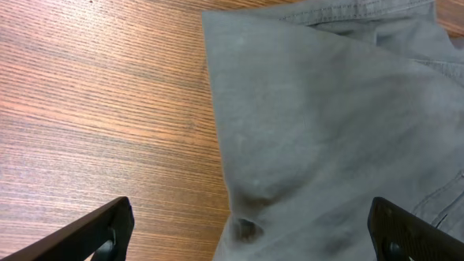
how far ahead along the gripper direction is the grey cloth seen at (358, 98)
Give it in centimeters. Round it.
13 centimeters
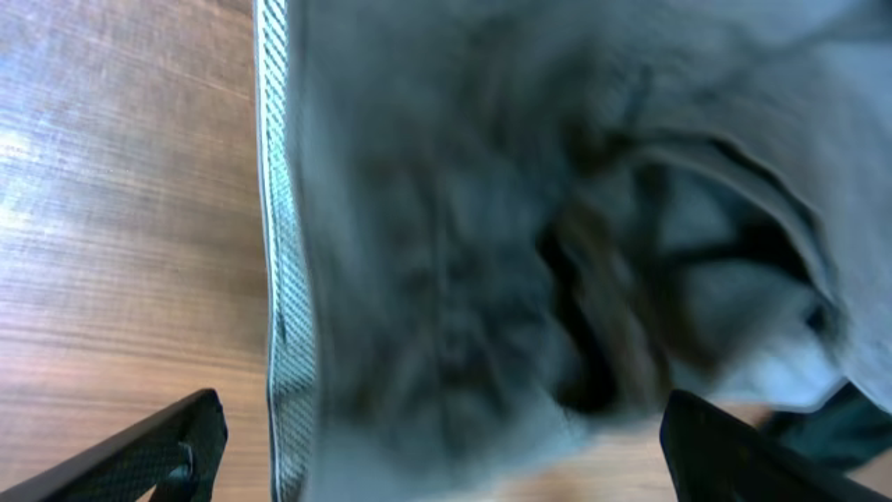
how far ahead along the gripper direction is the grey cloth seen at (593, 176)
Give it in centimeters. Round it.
8 centimeters
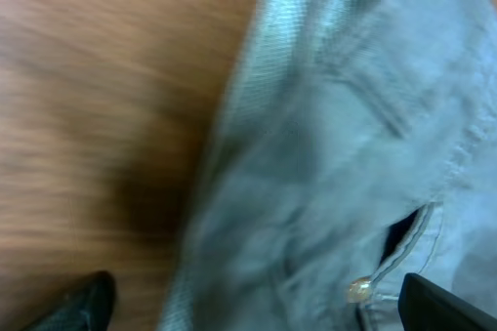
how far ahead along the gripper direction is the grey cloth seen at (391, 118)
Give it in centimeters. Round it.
8 centimeters
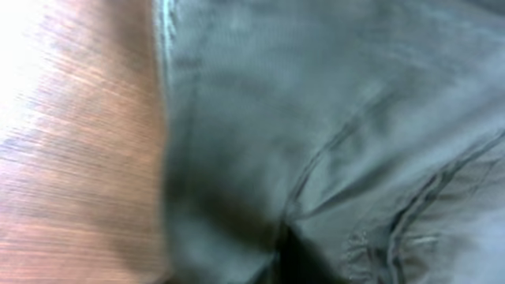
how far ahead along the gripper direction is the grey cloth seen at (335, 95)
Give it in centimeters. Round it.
1 centimeter
